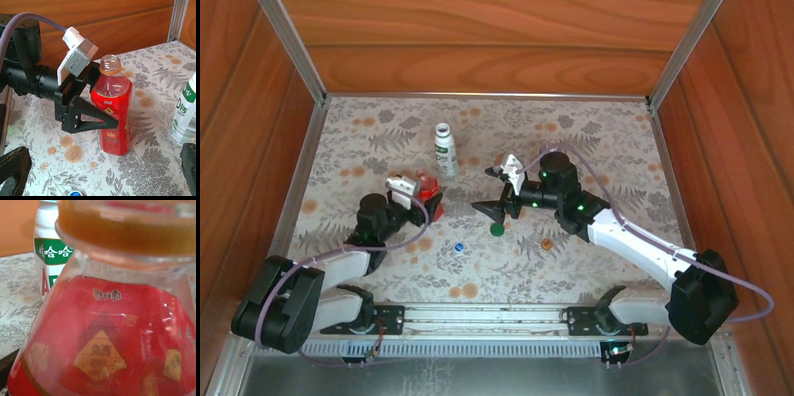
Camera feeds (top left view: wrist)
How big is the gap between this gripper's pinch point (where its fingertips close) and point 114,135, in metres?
0.197

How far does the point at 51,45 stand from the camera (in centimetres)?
62.7

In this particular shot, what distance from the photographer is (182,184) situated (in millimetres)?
284

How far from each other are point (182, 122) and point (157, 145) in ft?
0.277

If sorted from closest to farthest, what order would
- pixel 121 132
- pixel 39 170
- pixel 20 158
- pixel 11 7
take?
1. pixel 20 158
2. pixel 121 132
3. pixel 39 170
4. pixel 11 7

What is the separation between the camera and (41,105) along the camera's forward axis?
0.486 meters

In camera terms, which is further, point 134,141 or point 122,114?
point 134,141

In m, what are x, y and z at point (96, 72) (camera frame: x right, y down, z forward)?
(-0.002, -0.046, 0.285)

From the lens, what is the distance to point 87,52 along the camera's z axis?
0.685 ft

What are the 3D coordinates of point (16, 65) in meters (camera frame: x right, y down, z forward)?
(-0.130, -0.052, 0.256)

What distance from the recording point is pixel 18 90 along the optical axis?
0.935ft

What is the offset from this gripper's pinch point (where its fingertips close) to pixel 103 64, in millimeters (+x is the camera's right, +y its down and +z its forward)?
(2, -81, 131)

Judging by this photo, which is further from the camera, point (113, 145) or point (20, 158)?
point (113, 145)

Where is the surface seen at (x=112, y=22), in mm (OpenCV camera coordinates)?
(59, -306, 645)

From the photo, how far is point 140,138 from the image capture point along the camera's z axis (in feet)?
1.195

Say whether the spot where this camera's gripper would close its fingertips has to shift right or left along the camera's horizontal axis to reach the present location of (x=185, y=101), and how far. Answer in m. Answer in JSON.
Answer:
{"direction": "right", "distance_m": 0.147}

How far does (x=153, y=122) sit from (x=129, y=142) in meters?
0.103

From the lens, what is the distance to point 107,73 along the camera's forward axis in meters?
0.227

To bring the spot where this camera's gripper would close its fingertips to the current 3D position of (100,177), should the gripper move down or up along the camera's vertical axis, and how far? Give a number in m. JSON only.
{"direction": "down", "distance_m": 0.124}

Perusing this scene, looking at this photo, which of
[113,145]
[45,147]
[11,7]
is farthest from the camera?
[11,7]

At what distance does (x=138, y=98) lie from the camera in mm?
461

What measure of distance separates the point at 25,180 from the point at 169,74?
53.9 cm

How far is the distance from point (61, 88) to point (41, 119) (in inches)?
9.63

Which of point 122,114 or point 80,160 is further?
point 80,160

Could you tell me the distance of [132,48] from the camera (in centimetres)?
74.8

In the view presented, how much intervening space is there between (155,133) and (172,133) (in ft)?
0.138

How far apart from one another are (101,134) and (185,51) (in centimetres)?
53.9
